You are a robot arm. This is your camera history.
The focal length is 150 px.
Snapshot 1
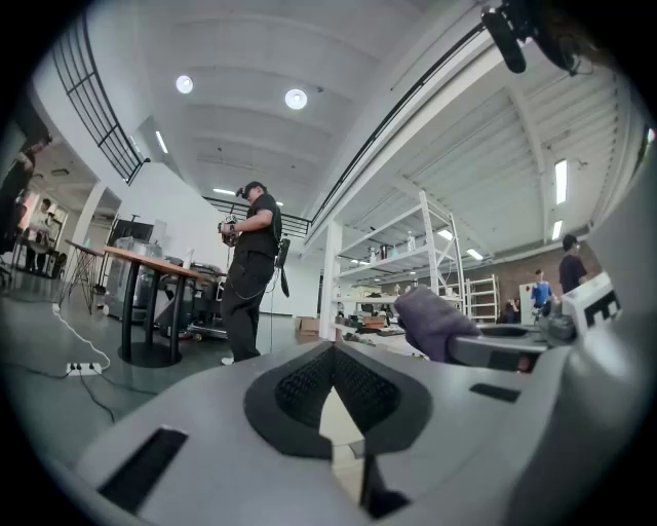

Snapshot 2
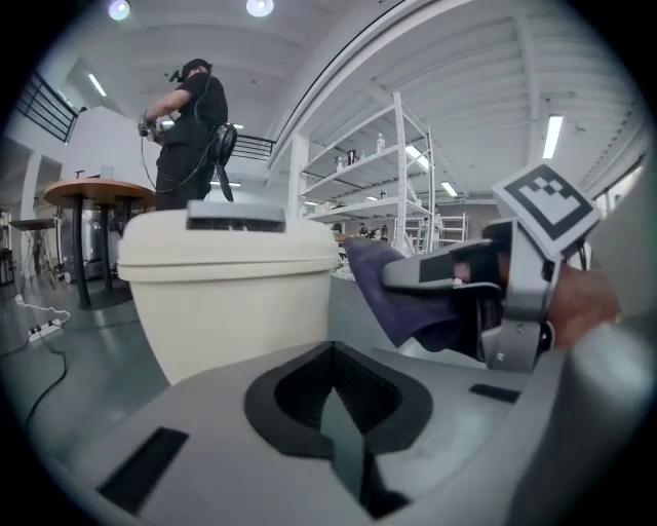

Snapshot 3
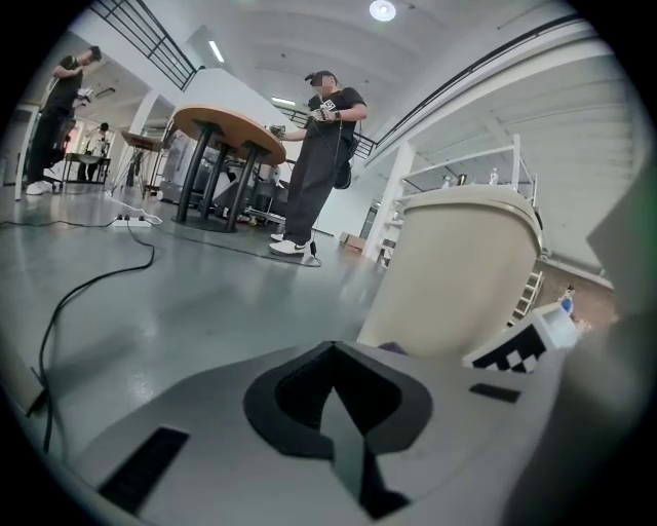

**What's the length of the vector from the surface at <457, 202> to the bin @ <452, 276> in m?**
0.11 meters

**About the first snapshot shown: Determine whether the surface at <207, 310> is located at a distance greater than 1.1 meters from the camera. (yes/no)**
yes

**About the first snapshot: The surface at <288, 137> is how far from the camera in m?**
4.17 meters

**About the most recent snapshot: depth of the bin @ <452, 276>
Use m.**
0.20 meters

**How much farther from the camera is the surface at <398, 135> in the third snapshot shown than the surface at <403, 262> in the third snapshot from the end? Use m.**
0.85 meters

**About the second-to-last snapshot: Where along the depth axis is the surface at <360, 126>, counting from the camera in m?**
1.22 meters

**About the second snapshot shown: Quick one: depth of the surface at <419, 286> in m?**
0.12 meters

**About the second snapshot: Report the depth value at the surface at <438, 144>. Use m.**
2.29 meters

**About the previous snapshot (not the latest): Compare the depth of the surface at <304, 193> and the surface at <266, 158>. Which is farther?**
the surface at <266, 158>

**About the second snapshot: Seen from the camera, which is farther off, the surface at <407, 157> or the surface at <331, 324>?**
the surface at <407, 157>

